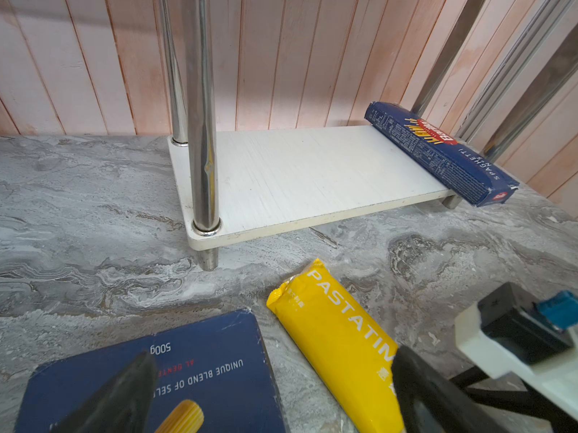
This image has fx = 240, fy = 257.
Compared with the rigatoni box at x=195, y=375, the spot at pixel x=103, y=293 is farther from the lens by 8.9 cm.
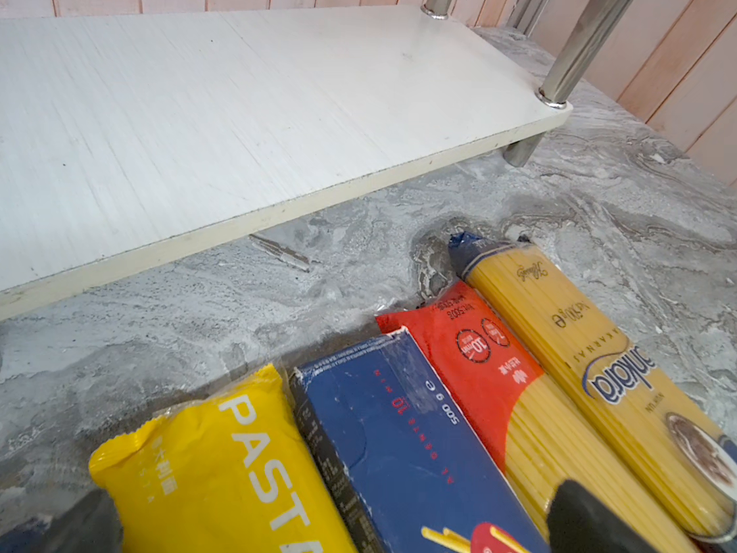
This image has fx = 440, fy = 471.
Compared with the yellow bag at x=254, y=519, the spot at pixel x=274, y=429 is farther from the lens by 2.7 cm.
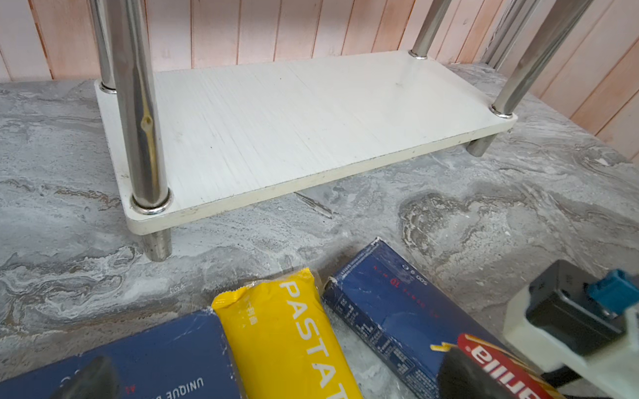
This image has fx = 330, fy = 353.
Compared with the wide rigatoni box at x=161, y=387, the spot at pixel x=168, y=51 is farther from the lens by 32.4 cm.
